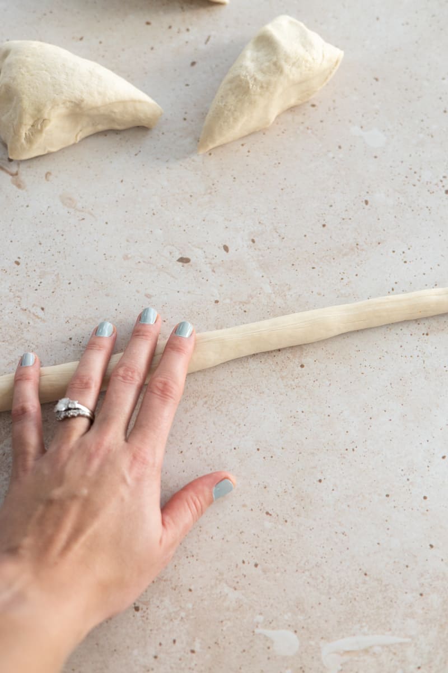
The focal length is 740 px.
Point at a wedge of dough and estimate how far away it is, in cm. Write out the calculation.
Position in the image: (269, 80)
Edges: (197, 148), (318, 36)
Apparent span = √((318 − 197)² + (148 − 36)²) = 165 px
Real span ≈ 9.5 cm
Depth = focal length × real span / apparent span = 740 × 9.5 / 165 = 42.6 cm
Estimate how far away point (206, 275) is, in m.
0.425
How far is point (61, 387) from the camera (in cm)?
39.1
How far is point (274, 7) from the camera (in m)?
0.466
